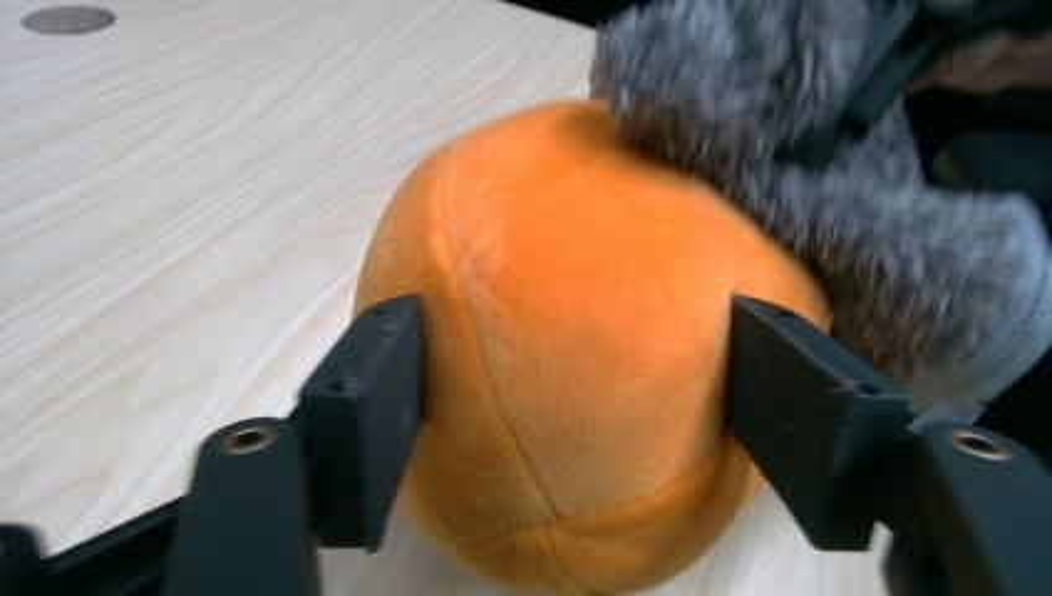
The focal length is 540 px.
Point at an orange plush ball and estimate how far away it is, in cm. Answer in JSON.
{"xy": [574, 254], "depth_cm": 9.0}
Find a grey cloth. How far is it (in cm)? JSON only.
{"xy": [720, 73], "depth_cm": 10.9}
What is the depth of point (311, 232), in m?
0.24
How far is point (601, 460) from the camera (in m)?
0.08
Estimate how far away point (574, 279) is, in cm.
8.6
